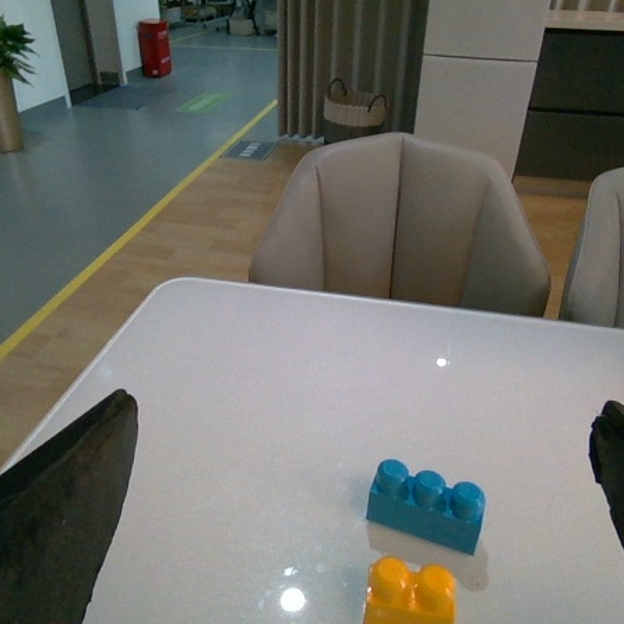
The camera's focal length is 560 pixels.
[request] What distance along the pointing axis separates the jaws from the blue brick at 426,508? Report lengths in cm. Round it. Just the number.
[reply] 23
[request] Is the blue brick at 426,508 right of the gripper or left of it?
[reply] right
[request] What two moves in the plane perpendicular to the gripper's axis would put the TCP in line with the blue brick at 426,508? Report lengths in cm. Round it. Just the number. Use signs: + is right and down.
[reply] (8, 30)
